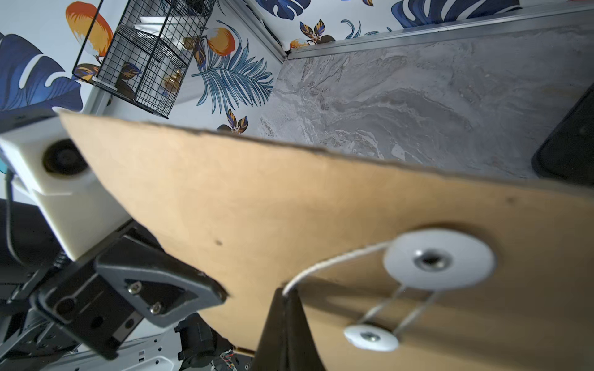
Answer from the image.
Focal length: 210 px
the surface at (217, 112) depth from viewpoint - 669mm
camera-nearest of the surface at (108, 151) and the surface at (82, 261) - The surface at (108, 151)
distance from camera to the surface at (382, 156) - 422mm
